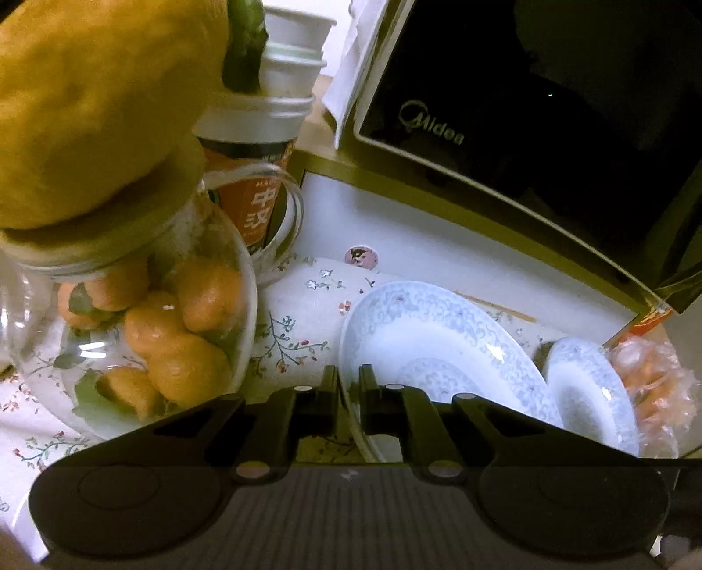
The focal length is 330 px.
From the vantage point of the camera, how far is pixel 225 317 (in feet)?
0.473

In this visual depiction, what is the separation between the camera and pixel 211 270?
0.136 meters

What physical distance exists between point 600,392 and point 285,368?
342mm

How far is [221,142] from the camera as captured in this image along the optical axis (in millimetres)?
137

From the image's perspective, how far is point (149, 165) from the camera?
2.84 inches

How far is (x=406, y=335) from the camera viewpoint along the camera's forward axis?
21.2 cm

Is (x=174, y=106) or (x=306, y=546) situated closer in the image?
(x=306, y=546)

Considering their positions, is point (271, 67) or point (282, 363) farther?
point (282, 363)

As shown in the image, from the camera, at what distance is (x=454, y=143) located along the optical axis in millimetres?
161

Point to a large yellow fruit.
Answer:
(97, 101)

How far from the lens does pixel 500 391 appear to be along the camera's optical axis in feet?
0.676

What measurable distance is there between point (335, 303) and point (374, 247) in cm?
7.4

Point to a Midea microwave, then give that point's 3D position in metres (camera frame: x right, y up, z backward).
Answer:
(527,114), at (0.098, 0.100, -0.138)

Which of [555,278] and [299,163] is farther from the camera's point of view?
[555,278]

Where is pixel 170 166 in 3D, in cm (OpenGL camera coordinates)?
(-5.4, 4.0, -8.3)

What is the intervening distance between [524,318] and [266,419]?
310mm

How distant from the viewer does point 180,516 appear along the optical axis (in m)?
0.042

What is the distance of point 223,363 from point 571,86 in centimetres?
23.4

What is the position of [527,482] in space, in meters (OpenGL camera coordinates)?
(0.035, -0.037, -0.050)

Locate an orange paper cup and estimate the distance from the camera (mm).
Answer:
(259, 193), 179 mm
